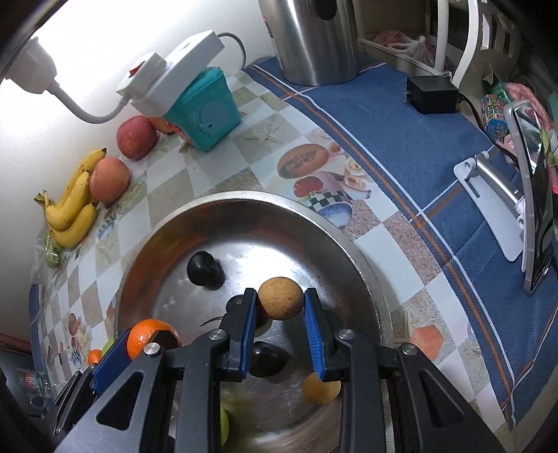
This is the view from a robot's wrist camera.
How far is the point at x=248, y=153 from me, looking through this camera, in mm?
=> 219 mm.
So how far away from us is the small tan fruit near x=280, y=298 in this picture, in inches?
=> 4.4 in.
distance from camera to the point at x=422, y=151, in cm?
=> 16.9 cm.
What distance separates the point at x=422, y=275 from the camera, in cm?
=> 13.4 cm.
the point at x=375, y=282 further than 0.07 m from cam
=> Yes.
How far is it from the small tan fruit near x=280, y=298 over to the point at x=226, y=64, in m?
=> 0.414 m.
